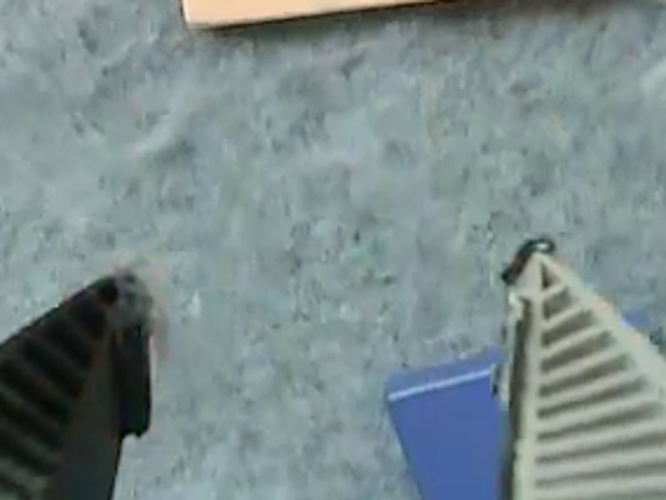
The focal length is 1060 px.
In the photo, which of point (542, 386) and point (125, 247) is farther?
point (125, 247)

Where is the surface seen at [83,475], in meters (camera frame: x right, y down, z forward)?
(-0.025, 0.022, 0.106)

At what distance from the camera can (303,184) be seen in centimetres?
19.4

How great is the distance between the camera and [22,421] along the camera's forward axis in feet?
0.331

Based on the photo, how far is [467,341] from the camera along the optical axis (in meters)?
0.200

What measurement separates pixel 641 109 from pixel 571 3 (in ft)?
0.071

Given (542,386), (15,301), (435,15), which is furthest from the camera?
(15,301)

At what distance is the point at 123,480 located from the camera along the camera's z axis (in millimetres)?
213

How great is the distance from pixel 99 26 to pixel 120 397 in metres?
0.091

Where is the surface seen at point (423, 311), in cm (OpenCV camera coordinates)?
(1.6, 1.1, 19.9)

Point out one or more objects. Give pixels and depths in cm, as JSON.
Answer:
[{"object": "loose blue triangle", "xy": [444, 442], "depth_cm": 19.5}]

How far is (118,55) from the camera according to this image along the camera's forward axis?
0.190 metres

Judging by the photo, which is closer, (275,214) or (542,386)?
(542,386)

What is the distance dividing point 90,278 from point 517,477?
4.96 inches

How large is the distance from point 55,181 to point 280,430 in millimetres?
64

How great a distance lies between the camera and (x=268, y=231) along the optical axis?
0.197 metres

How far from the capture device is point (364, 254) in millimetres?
197

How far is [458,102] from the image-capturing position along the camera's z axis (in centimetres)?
18.8
